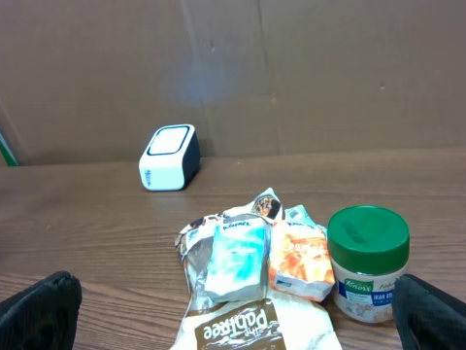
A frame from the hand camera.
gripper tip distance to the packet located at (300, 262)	18 centimeters
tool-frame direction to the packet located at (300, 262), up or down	down
